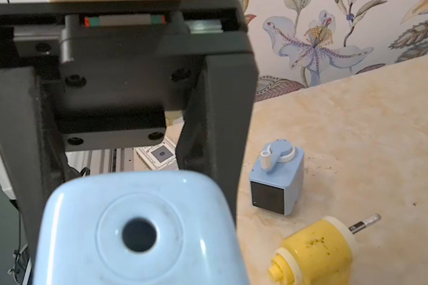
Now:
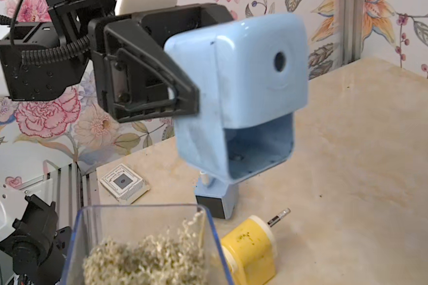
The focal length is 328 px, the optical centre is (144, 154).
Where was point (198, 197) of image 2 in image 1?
[253, 184]
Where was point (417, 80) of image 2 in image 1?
out of view
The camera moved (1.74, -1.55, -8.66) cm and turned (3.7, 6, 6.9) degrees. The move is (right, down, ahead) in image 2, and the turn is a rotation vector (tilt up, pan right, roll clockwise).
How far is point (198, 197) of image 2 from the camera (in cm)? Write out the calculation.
In image 1: (253, 184)
Lens distortion: small
With the camera's turn undone = (253, 184) rotated by (-3.7, -6, -6.9) degrees = (221, 193)
Parallax in x = 221 - 198 = 23 px
Pixels from centre = 221 - 144 = 77 px
Depth = (focal length * move right - pixels from centre * move ahead) / parallax = (328 * 1.74 - 77 * (-8.66)) / 23 = (570.72 - (-666.82)) / 23 = 1237.54 / 23 = 53.8 cm
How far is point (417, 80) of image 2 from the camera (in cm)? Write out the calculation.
In image 1: out of view, so can't triangulate
Depth by eye ~ 66.5 cm
